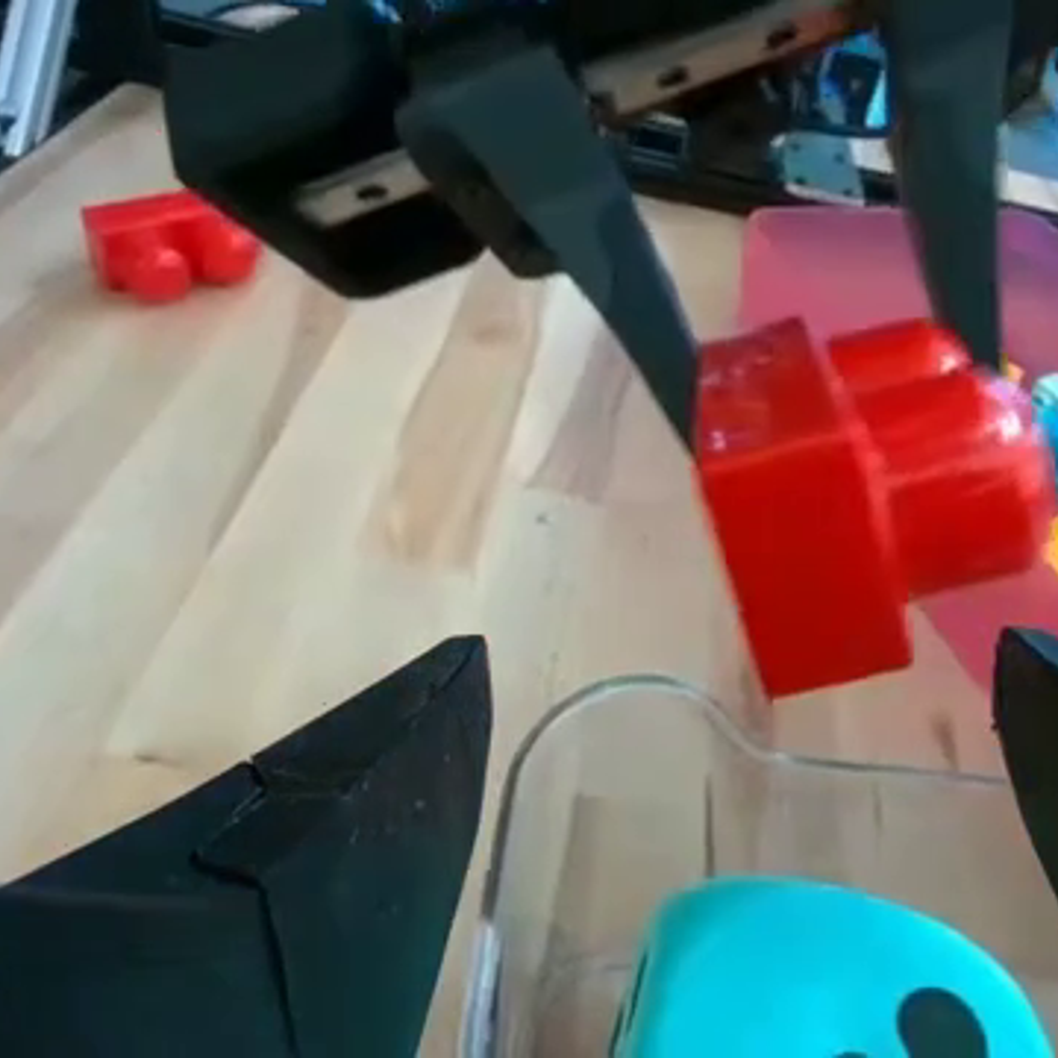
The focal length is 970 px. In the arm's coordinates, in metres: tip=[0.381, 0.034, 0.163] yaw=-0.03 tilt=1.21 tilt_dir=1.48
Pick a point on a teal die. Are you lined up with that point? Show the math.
Teal die: at (792, 968)
Going straight down, the gripper lands at: (654, 1016)
Gap right in the image: about 0.026 m
Gap up in the image: about 0.010 m
Image right, in the arm's axes = (cos(yaw), sin(yaw)) = (cos(-0.03), sin(-0.03)) = (1.000, -0.030)
Image up, in the arm's axes = (-sin(yaw), cos(yaw)) = (0.030, 1.000)
Move = gap right * image right + gap up * image up = 0.026 * (1.000, -0.030) + 0.010 * (0.030, 1.000) = (0.026, 0.009) m
New position = tip + move = (0.381, 0.034) + (0.026, 0.009) = (0.407, 0.043) m
Distance to move = sqrt(0.026^2 + 0.009^2) = 0.028 m
Lined up (within 0.02 m)? 0.028 >= 0.02, so no
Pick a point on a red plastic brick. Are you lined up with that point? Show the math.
Red plastic brick: at (166, 245)
Going straight down, the gripper lands at: (654, 1016)
Gap right in the image: about -0.213 m
Gap up in the image: about 0.316 m
Image right, in the arm's axes = (cos(yaw), sin(yaw)) = (cos(-0.03), sin(-0.03)) = (1.000, -0.030)
Image up, in the arm's axes = (-sin(yaw), cos(yaw)) = (0.030, 1.000)
Move = gap right * image right + gap up * image up = -0.213 * (1.000, -0.030) + 0.316 * (0.030, 1.000) = (-0.204, 0.322) m
New position = tip + move = (0.381, 0.034) + (-0.204, 0.322) = (0.177, 0.356) m
Distance to move = sqrt((-0.204)^2 + 0.322^2) = 0.381 m
Lined up (within 0.02 m)? 0.381 >= 0.02, so no
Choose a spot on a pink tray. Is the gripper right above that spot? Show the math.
Pink tray: at (833, 277)
Going straight down, the gripper lands at: (654, 1016)
Gap right in the image: about 0.089 m
Gap up in the image: about 0.380 m
Image right, in the arm's axes = (cos(yaw), sin(yaw)) = (cos(-0.03), sin(-0.03)) = (1.000, -0.030)
Image up, in the arm's axes = (-sin(yaw), cos(yaw)) = (0.030, 1.000)
Move = gap right * image right + gap up * image up = 0.089 * (1.000, -0.030) + 0.380 * (0.030, 1.000) = (0.100, 0.377) m
New position = tip + move = (0.381, 0.034) + (0.100, 0.377) = (0.481, 0.411) m
Distance to move = sqrt(0.100^2 + 0.377^2) = 0.390 m
Lined up (within 0.02 m)? 0.390 >= 0.02, so no
